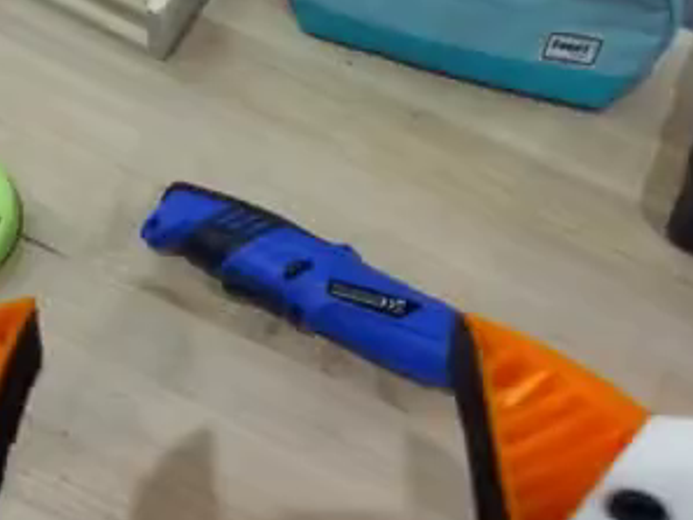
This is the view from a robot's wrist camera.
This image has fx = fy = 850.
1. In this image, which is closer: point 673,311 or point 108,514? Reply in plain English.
Out of point 673,311 and point 108,514, closest to the camera is point 108,514.
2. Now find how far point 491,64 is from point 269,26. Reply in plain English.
The distance from point 269,26 to point 491,64 is 0.141 m.
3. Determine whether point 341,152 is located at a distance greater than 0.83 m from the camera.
no
